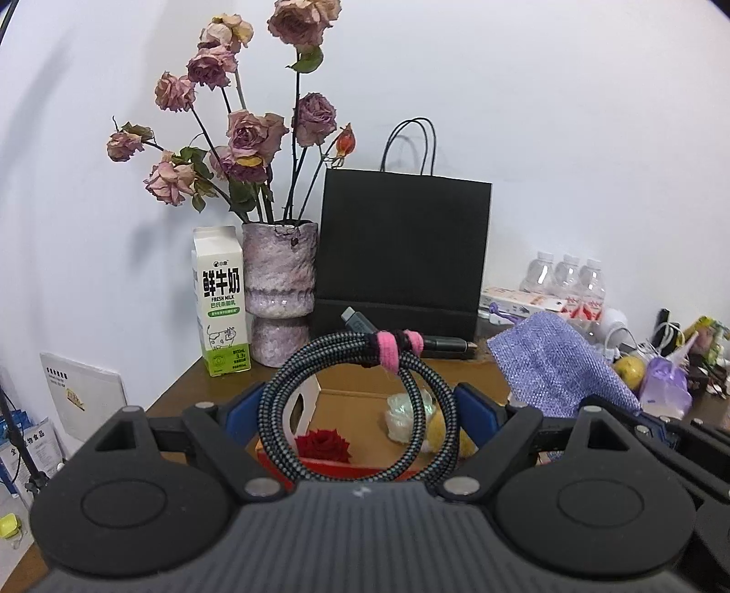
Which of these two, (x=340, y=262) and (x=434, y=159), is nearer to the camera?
(x=340, y=262)

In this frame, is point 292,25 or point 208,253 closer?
point 292,25

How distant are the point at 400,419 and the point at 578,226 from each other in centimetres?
53.2

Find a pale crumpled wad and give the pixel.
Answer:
[404, 418]

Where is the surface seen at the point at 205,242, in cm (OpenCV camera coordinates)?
(-23.8, -9.4, 47.4)

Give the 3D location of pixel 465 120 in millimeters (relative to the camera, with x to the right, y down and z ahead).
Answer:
(189, -339, 542)

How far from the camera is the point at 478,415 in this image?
0.116 m

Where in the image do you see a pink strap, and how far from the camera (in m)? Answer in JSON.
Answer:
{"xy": [388, 349], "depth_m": 0.156}

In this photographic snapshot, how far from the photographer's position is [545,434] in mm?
84

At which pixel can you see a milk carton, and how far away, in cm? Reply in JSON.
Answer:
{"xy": [222, 304], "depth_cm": 49.3}

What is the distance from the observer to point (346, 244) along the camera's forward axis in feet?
1.662

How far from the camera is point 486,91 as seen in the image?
0.521m

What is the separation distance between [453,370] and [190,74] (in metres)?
0.529

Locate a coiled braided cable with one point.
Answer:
[361,402]

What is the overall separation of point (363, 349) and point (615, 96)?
2.640 feet

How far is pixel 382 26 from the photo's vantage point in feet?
1.617

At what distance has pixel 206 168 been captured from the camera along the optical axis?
0.467 meters

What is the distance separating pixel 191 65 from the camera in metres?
0.292

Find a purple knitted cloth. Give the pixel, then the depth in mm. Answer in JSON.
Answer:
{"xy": [557, 365], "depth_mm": 173}

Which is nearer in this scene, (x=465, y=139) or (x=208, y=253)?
(x=208, y=253)

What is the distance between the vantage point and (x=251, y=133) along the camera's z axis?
1.198 feet

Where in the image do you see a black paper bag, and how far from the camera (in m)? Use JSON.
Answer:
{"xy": [402, 251], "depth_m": 0.504}

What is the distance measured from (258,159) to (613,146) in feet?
2.296
